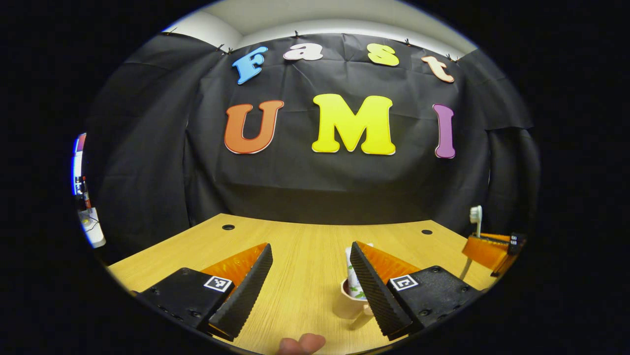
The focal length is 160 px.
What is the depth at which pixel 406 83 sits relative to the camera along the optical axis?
1.761ft

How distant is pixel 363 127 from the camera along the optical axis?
59.3 centimetres

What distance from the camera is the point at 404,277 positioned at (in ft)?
0.22

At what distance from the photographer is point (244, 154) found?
63.8cm

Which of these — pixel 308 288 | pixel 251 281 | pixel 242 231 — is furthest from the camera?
pixel 242 231

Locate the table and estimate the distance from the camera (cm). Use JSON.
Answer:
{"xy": [305, 261], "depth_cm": 36.0}

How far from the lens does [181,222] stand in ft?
1.86

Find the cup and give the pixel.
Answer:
[350, 305]

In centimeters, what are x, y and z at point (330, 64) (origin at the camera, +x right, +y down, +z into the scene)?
(8.2, -62.7, 55.0)

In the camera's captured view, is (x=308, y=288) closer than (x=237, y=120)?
Yes

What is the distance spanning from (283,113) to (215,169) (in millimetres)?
434

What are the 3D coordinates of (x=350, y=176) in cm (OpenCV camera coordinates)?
(14.8, -2.3, 62.0)

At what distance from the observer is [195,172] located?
638 mm

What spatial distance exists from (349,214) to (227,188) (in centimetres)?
56.8

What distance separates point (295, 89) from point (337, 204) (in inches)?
23.95

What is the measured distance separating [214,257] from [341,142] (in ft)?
2.07

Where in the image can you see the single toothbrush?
(475, 219)

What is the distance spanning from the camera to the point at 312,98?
59.4cm

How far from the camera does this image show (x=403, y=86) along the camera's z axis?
1.772 ft

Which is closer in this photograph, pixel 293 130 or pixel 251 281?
pixel 251 281
